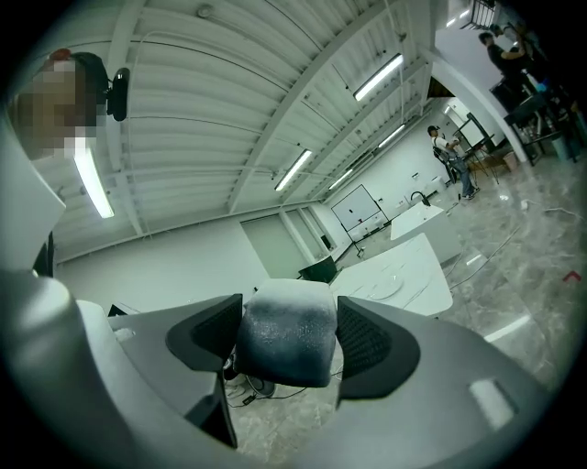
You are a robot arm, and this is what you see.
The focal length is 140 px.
| depth to the plate located at column 385, row 288 | 52 cm. |
| point column 253, row 169 depth from viewpoint | 228 cm. |
| how much farther point column 334, row 212 is than point column 183, row 231 | 185 cm. |
| measured depth of point column 378, row 190 | 464 cm. |
| closer to viewer point column 203, row 221 vs point column 391, row 130 | Point column 203, row 221. |
